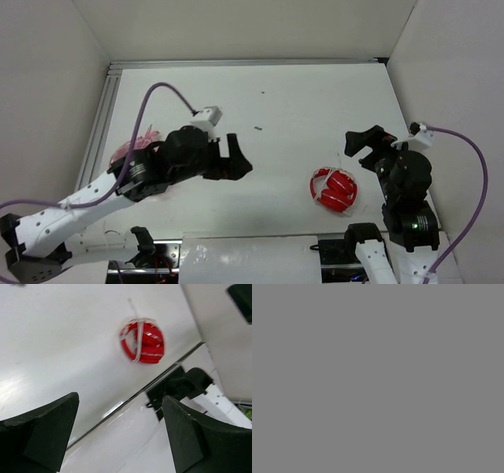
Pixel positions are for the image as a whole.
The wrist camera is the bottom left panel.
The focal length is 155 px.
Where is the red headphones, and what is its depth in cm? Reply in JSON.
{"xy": [142, 342], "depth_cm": 45.7}
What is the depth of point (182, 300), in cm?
63.4
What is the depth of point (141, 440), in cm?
49.1
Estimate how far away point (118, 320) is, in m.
0.474
